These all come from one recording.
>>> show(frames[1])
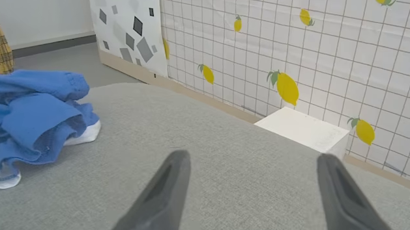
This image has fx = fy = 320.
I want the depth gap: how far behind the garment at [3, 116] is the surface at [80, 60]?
Something like 144.6 cm.

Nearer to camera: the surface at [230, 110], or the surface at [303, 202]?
The surface at [303, 202], it seems.

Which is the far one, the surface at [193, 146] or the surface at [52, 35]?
My answer is the surface at [52, 35].

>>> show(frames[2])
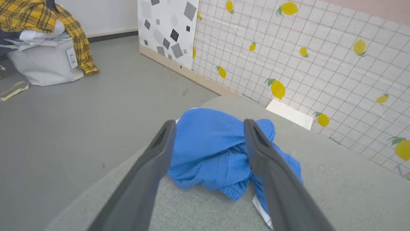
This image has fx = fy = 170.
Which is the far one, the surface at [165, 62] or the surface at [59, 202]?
The farther one is the surface at [165, 62].

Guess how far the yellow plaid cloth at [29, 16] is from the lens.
About 69.8 cm from the camera.

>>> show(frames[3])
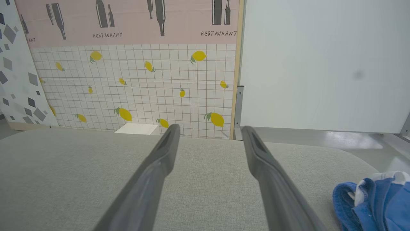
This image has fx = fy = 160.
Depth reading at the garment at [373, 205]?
18.9 cm, roughly.

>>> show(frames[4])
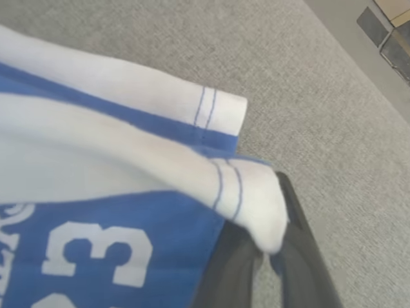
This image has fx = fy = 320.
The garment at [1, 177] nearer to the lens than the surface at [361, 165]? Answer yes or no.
Yes

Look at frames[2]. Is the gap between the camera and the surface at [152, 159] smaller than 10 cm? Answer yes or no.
Yes

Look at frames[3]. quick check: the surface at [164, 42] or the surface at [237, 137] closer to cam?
The surface at [164, 42], it seems.

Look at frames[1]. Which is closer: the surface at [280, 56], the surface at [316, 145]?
The surface at [316, 145] is the nearer one.

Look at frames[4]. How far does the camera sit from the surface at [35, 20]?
Depth: 12.3 cm.

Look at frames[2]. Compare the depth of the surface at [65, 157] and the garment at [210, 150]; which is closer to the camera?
Should be the garment at [210, 150].

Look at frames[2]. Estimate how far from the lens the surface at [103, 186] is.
Estimated at 25.3 cm.

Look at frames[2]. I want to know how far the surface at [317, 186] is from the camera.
28.4 cm from the camera.

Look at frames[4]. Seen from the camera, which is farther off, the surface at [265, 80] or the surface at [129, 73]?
The surface at [265, 80] lies farther out.

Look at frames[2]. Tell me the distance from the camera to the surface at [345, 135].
Looks like 81.0 cm.

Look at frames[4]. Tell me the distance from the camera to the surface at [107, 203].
11.0 cm from the camera.

